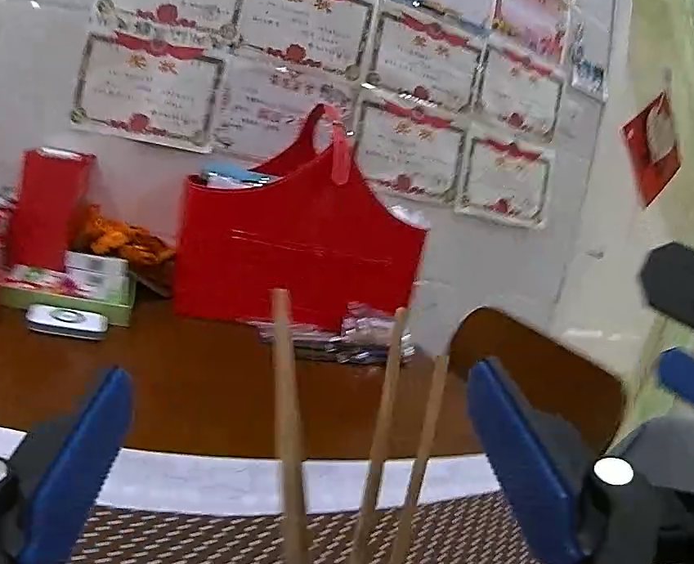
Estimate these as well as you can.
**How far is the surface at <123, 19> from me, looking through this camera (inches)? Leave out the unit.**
29.2

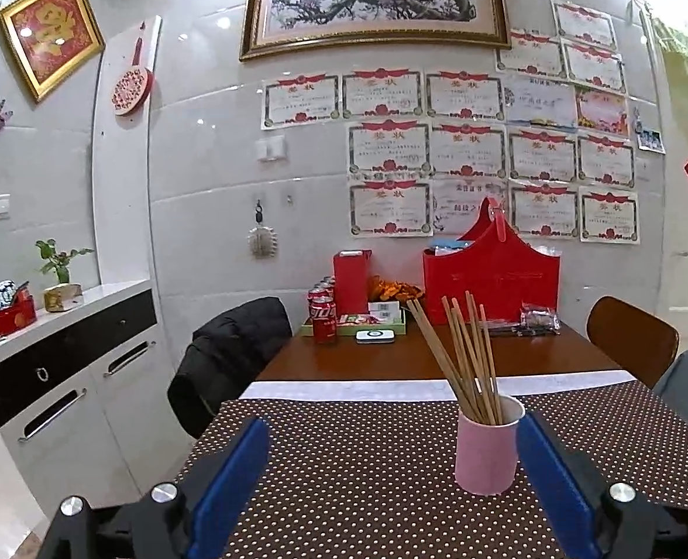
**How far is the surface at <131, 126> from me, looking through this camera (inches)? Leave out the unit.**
47.6

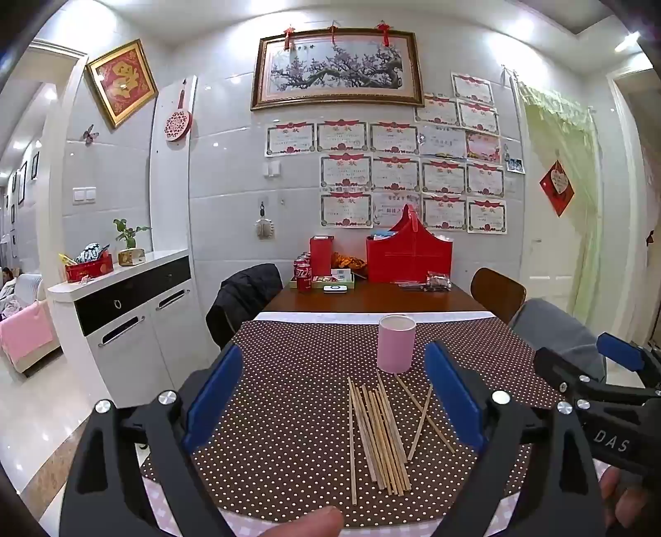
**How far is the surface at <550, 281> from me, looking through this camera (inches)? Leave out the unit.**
54.6

